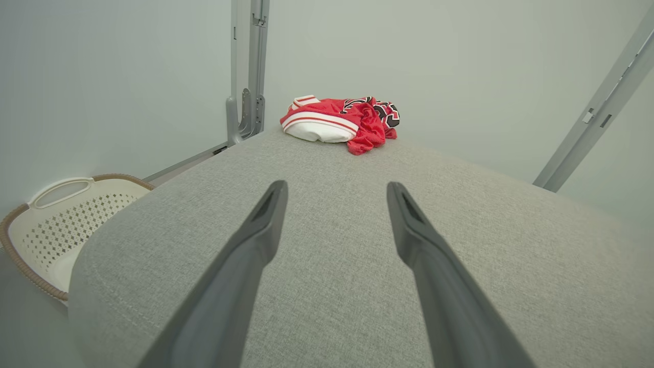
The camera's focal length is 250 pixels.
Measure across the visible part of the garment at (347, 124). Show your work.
True size ~ 21.9 cm
Edge pixels: (280, 123), (394, 126)
Apparent size = sqrt((394 - 280)**2 + (126 - 123)**2) = 114 px
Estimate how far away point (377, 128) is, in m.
0.46
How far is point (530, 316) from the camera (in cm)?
21.2
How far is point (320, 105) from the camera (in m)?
0.44
